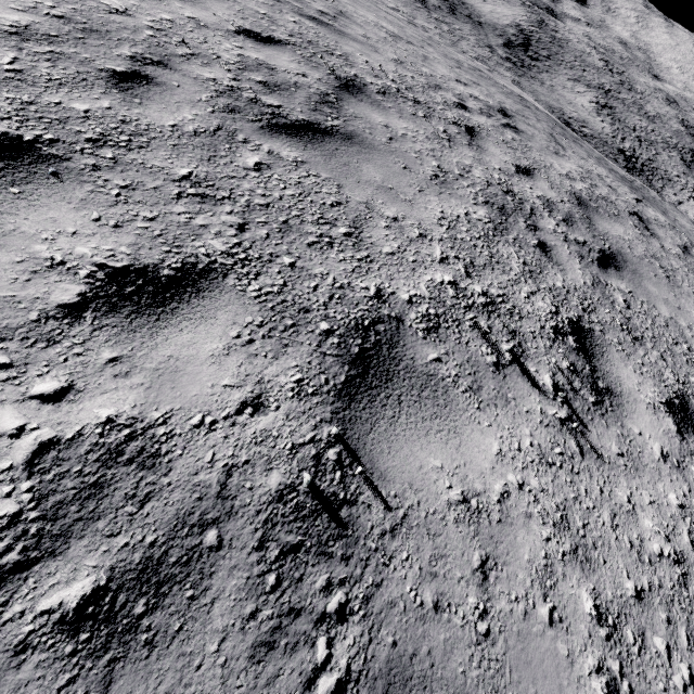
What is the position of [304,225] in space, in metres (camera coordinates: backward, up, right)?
(-2.40, 0.84, -0.30)

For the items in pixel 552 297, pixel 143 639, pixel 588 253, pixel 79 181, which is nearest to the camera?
pixel 143 639

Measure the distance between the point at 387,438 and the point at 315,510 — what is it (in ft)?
1.62

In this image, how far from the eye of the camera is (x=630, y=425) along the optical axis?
2566mm

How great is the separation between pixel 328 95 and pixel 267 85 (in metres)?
0.78

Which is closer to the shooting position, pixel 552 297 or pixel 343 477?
pixel 343 477

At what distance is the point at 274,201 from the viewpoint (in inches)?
95.2

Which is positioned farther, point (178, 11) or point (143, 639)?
point (178, 11)

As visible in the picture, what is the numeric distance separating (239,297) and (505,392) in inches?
68.0

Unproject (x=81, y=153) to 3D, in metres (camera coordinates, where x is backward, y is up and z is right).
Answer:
(-1.95, 1.09, -1.49)

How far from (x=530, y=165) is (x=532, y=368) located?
4876 millimetres

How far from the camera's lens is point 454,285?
2.72 meters

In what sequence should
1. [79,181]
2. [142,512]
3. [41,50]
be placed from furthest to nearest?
[41,50] > [79,181] > [142,512]

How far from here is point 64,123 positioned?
79.8 inches

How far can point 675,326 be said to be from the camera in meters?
4.11

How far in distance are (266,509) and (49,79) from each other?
9.60ft

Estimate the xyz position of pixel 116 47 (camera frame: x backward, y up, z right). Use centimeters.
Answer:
(-271, 234, -180)

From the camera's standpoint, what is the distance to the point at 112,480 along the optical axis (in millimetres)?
1173

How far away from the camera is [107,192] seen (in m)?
1.87

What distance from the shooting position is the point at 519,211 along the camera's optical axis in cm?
427

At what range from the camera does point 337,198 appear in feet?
9.07

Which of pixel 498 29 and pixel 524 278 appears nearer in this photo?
pixel 524 278

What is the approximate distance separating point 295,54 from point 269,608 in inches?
212
